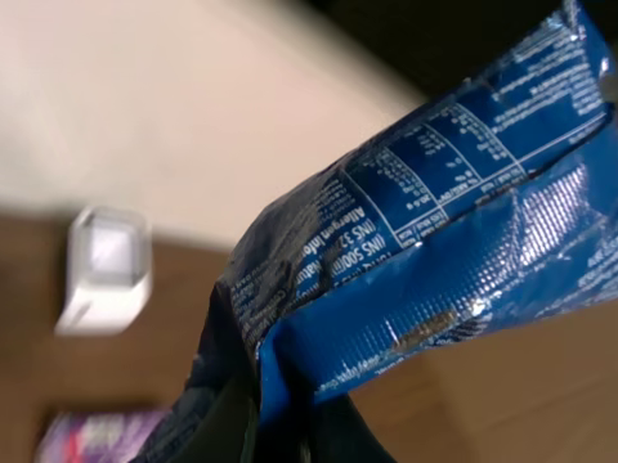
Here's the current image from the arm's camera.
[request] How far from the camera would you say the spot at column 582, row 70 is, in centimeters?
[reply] 7.3 centimeters
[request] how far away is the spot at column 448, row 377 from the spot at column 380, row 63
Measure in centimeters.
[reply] 76.2 centimeters
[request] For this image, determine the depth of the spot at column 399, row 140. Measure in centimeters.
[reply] 7.6 centimeters
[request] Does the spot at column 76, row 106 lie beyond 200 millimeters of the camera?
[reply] yes
